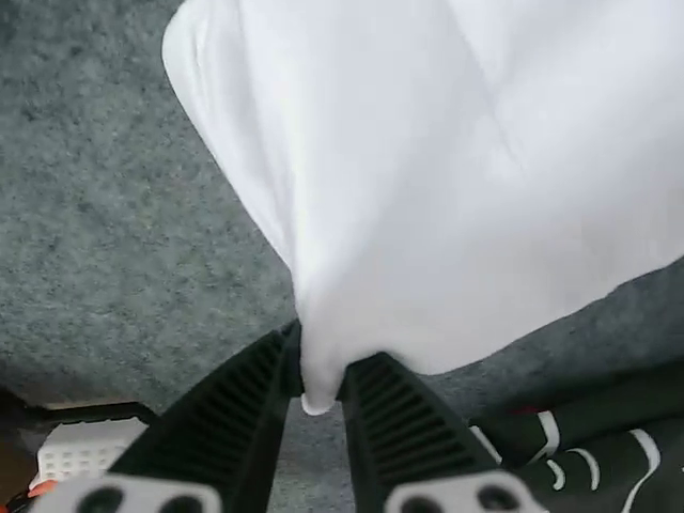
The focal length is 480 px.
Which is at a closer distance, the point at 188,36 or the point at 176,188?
the point at 188,36

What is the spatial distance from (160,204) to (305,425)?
5.30 inches

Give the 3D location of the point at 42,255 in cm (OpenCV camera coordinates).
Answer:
(-12.7, 0.1, 20.9)

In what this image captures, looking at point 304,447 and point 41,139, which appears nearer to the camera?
point 41,139

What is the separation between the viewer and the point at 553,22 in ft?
0.460

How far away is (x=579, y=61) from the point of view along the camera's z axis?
14.6cm

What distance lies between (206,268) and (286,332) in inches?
3.60

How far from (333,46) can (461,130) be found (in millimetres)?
48

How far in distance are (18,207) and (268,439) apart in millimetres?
163

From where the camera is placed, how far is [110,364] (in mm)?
239

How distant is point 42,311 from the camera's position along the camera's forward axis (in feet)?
0.737

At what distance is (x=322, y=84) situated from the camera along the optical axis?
143 millimetres

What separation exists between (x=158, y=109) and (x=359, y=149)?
77mm

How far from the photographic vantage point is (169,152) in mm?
181

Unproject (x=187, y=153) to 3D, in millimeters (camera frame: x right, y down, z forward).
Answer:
(-56, -37, 180)

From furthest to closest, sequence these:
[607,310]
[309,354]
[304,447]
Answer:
[304,447] > [607,310] > [309,354]

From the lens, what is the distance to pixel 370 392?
104 mm

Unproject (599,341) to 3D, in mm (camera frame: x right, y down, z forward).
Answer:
(113, 38, 210)

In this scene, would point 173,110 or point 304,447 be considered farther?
point 304,447

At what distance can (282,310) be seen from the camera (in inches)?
8.44

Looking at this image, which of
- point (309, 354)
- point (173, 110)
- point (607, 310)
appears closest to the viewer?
point (309, 354)

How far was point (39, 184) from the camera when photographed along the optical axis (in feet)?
0.627

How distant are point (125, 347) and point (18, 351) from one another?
5.6cm
